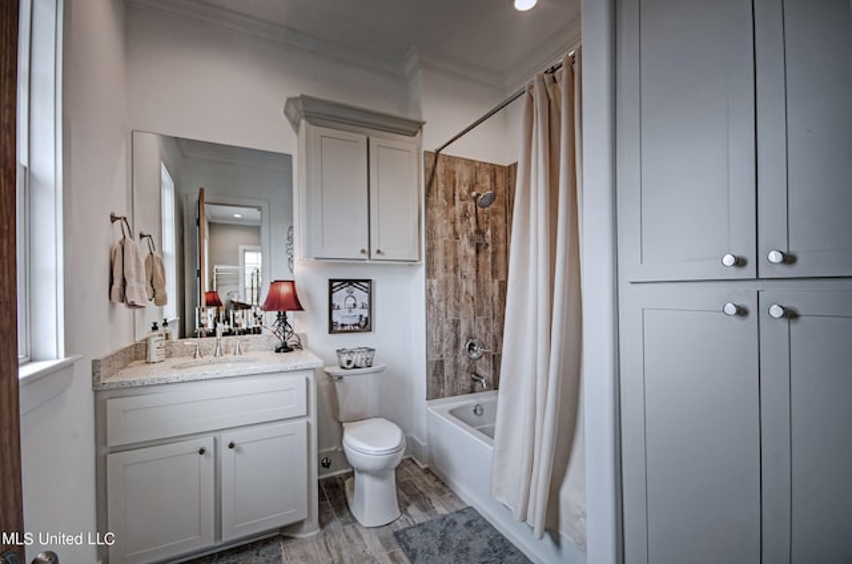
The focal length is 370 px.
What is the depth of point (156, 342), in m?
1.944
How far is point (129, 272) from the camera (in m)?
1.753
